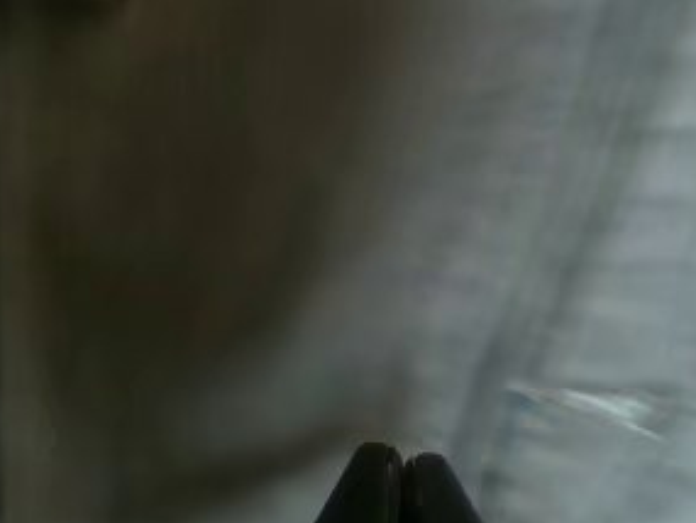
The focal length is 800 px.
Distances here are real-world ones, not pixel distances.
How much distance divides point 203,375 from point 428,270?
3.9cm

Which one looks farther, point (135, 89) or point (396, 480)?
point (135, 89)

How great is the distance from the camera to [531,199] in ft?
0.410

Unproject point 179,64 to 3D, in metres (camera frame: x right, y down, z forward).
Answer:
(-0.024, -0.028, 0.115)

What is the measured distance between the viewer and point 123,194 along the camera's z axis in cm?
11.9

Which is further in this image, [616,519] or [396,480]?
[616,519]

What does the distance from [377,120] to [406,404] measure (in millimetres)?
48

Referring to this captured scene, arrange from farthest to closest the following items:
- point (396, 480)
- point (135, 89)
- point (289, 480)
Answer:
point (289, 480) → point (135, 89) → point (396, 480)

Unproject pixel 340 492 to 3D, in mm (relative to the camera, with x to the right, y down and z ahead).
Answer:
(-1, 23, 81)

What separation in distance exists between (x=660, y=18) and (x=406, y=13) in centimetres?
3.9

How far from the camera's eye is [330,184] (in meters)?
0.122

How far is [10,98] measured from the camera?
0.114 m

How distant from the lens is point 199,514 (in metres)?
0.138

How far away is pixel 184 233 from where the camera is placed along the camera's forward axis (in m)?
0.122

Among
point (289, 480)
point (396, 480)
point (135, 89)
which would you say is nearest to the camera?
point (396, 480)

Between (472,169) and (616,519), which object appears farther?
(616,519)

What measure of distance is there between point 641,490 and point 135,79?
0.367 feet

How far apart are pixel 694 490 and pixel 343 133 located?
0.093 metres

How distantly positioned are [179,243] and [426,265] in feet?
0.127

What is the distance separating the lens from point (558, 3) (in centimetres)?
11.5

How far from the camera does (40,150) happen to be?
11.6 cm

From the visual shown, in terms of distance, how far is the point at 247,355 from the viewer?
129 mm

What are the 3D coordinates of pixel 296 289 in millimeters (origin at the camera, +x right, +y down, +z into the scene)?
(-8, 4, 127)
